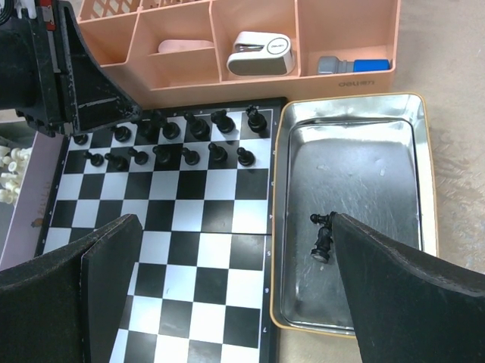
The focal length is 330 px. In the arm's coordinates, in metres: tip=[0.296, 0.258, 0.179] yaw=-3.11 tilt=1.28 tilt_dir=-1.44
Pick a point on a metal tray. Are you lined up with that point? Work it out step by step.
Metal tray: at (366, 151)
Going straight down, the gripper lands at: (295, 265)
Gap right in the picture ~ 0.074 m
Gap up in the picture ~ 0.100 m
Picture right, in the arm's axes = (cos(yaw), sin(yaw)) = (cos(-3.11), sin(-3.11)) = (-1.000, -0.032)
Picture up, in the arm's axes = (-sin(yaw), cos(yaw)) = (0.032, -1.000)
Move = gap right * picture right + gap up * picture up = 0.074 * (-1.000, -0.032) + 0.100 * (0.032, -1.000) = (-0.071, -0.102) m
Target = tip + move = (0.296, 0.258) + (-0.071, -0.102) = (0.225, 0.156) m
Distance to move = sqrt((-0.071)**2 + (-0.102)**2) = 0.124 m
Lined up (within 0.02 m)? 0.124 >= 0.02, so no
